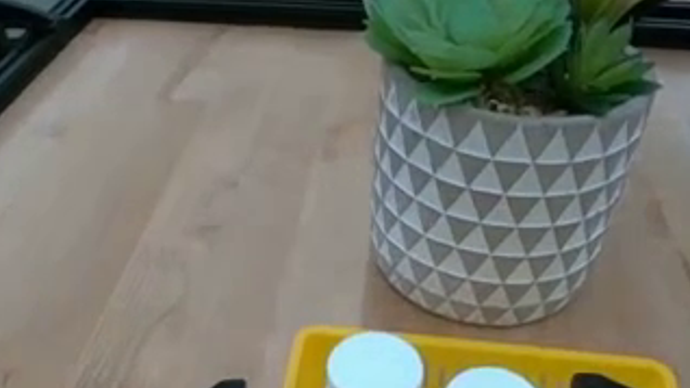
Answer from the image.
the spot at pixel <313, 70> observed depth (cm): 62.4
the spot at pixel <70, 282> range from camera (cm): 39.4
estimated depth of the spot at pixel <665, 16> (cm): 71.3
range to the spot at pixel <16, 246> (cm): 42.1
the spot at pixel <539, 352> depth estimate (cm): 28.2
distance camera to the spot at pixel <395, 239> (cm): 36.2
